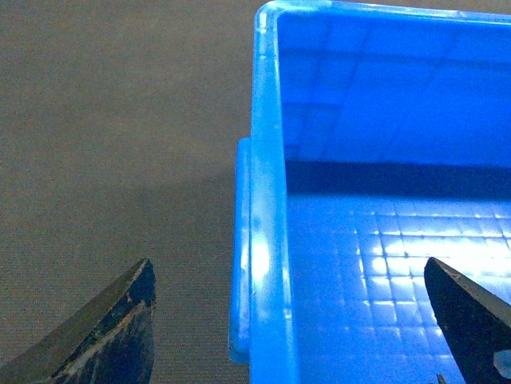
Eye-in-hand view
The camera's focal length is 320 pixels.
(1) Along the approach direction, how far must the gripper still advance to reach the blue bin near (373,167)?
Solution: About 0.249 metres.
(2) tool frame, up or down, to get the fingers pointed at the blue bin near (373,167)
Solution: Move down.
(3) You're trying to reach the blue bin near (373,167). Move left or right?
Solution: Going by the photo, right.
